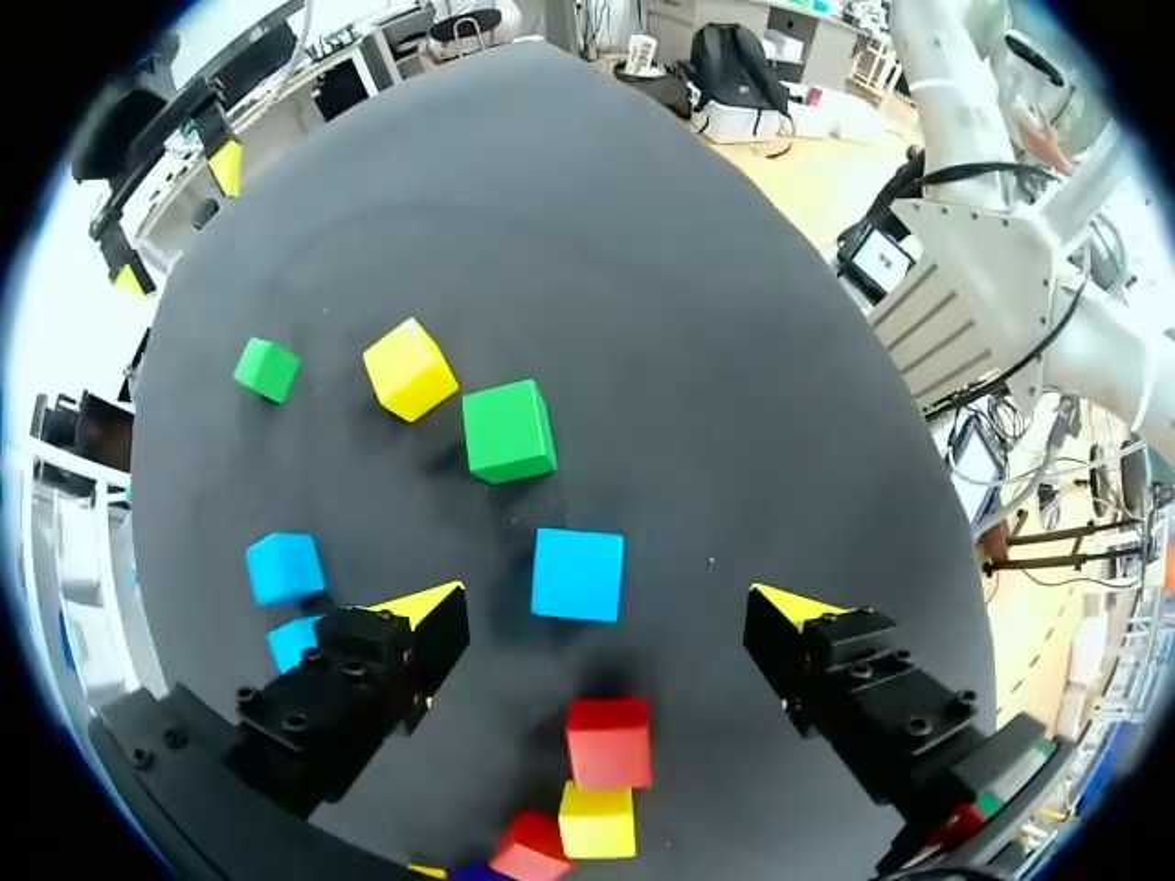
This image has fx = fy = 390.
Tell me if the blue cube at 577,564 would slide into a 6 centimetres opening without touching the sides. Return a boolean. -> true
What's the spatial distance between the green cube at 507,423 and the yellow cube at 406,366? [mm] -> Somewhere around 55 millimetres.
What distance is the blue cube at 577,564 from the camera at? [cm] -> Maybe 13 centimetres.
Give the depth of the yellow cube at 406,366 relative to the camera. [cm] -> Its depth is about 15 centimetres.
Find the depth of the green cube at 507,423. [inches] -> Around 5 inches.
